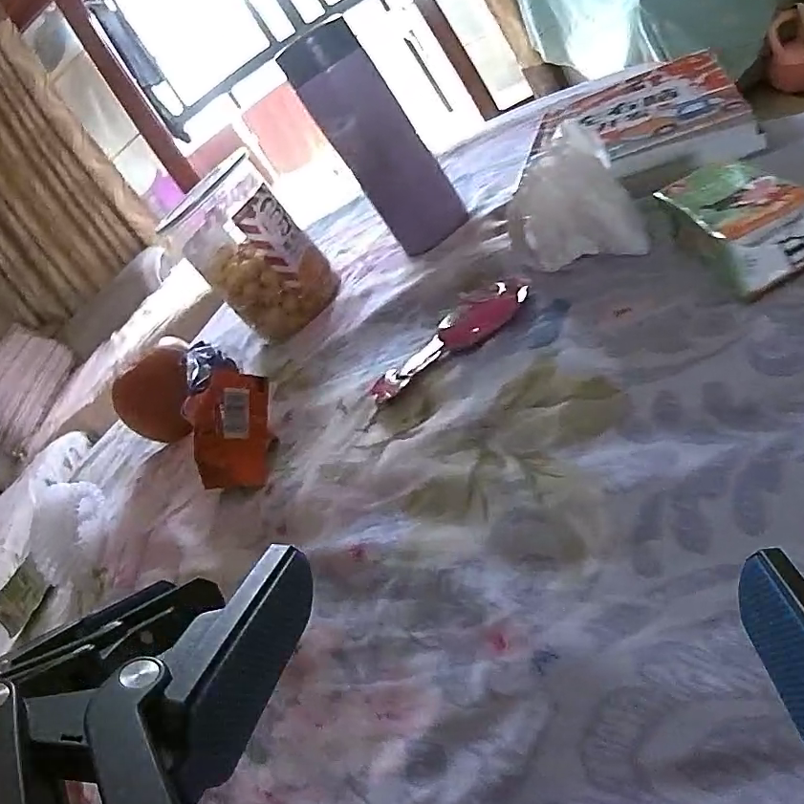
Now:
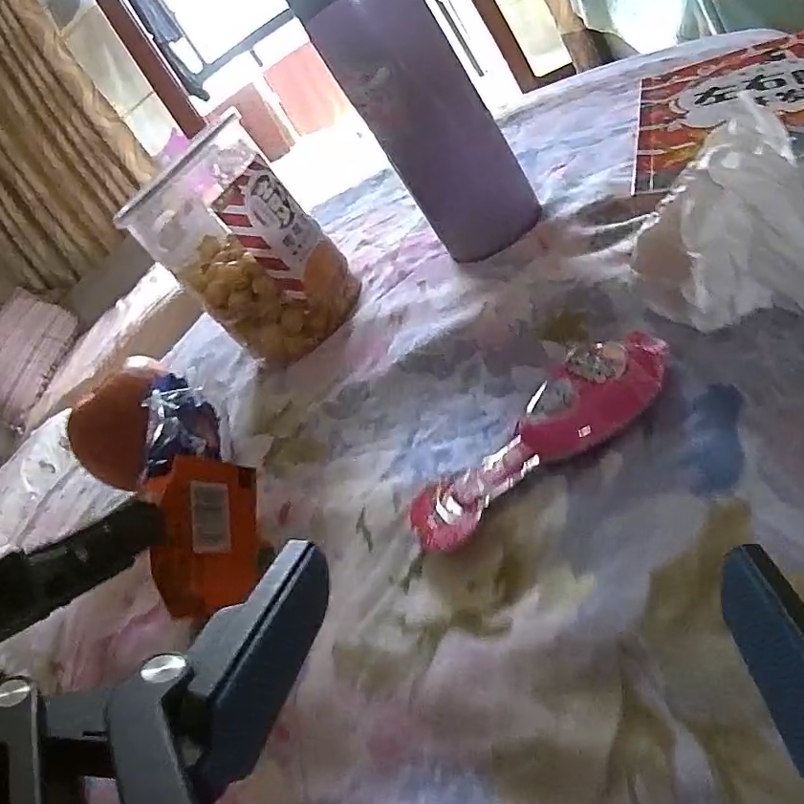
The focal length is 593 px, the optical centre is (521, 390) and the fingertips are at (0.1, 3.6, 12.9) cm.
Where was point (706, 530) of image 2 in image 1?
[532, 363]
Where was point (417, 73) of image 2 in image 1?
[375, 122]
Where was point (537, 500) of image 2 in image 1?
[444, 369]
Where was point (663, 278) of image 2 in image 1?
[519, 239]
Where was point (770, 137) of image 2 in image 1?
[582, 144]
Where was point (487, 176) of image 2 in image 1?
[428, 194]
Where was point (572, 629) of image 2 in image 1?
[455, 421]
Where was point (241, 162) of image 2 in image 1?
[251, 189]
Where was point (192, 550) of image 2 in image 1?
[223, 436]
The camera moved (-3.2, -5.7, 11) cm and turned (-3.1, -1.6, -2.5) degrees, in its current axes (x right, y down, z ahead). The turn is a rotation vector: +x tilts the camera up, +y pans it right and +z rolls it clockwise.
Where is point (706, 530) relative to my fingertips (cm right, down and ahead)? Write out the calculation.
Same point in image 1: (532, 363)
Lens distortion: small
With the camera's turn undone = (532, 363) rotated by (3.1, 1.6, 2.5) degrees = (551, 332)
Parallax in y = 332 - 530 = -198 px
Pixels from centre = 332 - 390 = -58 px
Depth = (focal length * move down - pixels from centre * move ahead) / parallax = (593 * (-5.7) - (-58) * 11) / (-198) = (-3380.1 - (-638)) / (-198) = -2742.1 / (-198) = 13.8 cm
Right of the camera ≈ 4.6 cm
Down from the camera ≈ 3.4 cm
From the fingertips = (right, down, depth) - fingertips = (4.6, 3.4, 13.8) - (0.1, 3.6, 12.9) = (4.5, -0.2, 0.9) cm
Would closing now pinch that exact spot? maybe
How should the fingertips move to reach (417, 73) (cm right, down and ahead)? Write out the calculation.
Same point in image 1: (375, 122)
Lens distortion: too large to triangulate
Depth by eye ≈ 23.6 cm
Right of the camera ≈ -4.7 cm
Down from the camera ≈ -14.3 cm
From the fingertips = (right, down, depth) - fingertips = (-4.7, -14.3, 23.6) - (0.1, 3.6, 12.9) = (-4.8, -17.9, 10.7) cm
Would closing now pinch that exact spot? no
